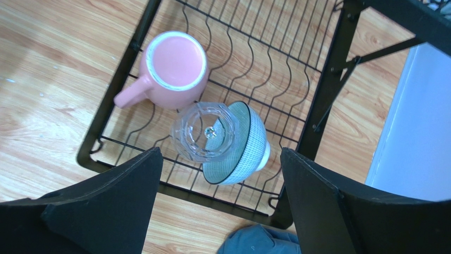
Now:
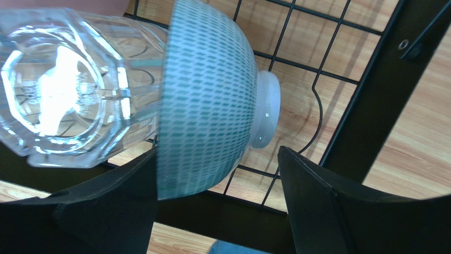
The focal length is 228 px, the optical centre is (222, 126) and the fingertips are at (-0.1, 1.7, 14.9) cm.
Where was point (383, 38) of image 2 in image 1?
[306, 123]
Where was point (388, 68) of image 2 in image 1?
[309, 135]
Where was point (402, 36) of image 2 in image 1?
[312, 123]
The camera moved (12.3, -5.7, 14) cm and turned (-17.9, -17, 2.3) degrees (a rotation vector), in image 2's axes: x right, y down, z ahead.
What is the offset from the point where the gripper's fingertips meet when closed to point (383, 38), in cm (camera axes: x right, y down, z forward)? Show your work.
Same point in image 1: (306, 123)
Lens distortion: small, but the parallax is too slight for a reliable depth
Depth ≈ 15.8 cm
Right of the camera = (x − centre x) × depth ÷ focal length = (383 − 222) × 15.8 ÷ 228 = 11.2 cm
Down from the camera = (y − centre y) × depth ÷ focal length = (38 − 126) × 15.8 ÷ 228 = -6.1 cm
From the fingertips = (right, down, depth) − fingertips = (11.2, -6.1, 15.8) − (-0.1, 1.7, 14.9) = (11.3, -7.8, 0.9) cm
Would closing now pinch that exact spot? no
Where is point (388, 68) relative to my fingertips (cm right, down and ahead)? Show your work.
Same point in image 1: (309, 135)
Lens distortion: small, but the parallax is too slight for a reliable depth
Depth ≈ 14.7 cm
Right of the camera ≈ 10.9 cm
Down from the camera ≈ -3.7 cm
From the fingertips = (right, down, depth) − fingertips = (10.9, -3.7, 14.7) − (-0.1, 1.7, 14.9) = (11.0, -5.4, -0.2) cm
Would closing now pinch that exact spot? no
